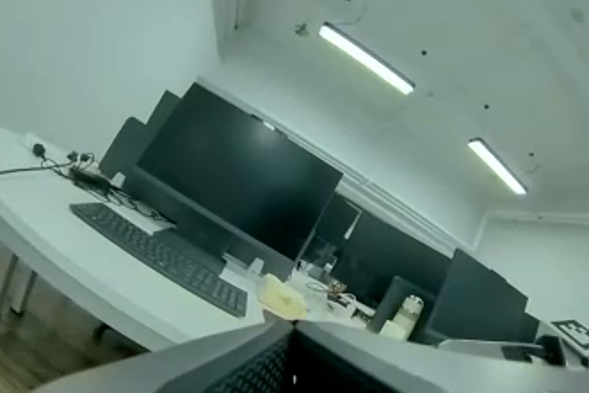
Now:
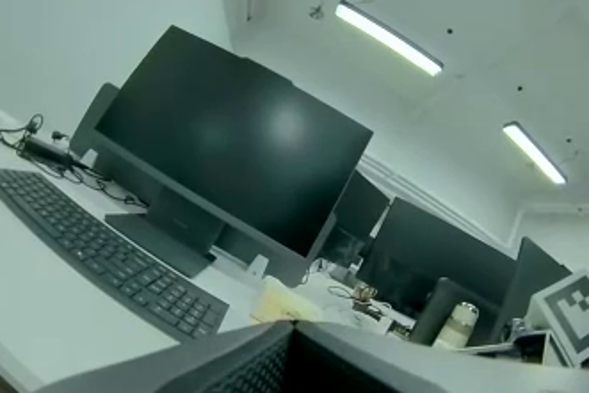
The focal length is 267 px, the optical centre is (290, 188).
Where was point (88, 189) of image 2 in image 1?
[128, 209]
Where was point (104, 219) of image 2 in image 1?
[153, 235]
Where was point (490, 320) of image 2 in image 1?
[429, 308]
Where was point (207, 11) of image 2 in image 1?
[199, 23]
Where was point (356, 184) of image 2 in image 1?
[334, 201]
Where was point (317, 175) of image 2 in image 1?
[305, 196]
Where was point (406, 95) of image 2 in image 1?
[381, 108]
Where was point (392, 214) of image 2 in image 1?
[361, 222]
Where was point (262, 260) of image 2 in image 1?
[259, 262]
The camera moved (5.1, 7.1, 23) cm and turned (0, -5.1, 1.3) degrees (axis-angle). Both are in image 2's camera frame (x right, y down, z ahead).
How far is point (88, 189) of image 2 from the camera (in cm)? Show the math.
Same point in image 1: (128, 209)
Lens distortion: too large to triangulate
Estimated depth: about 52.8 cm
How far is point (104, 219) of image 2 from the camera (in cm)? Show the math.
Same point in image 1: (153, 235)
Lens distortion: too large to triangulate
Estimated depth: about 44.1 cm
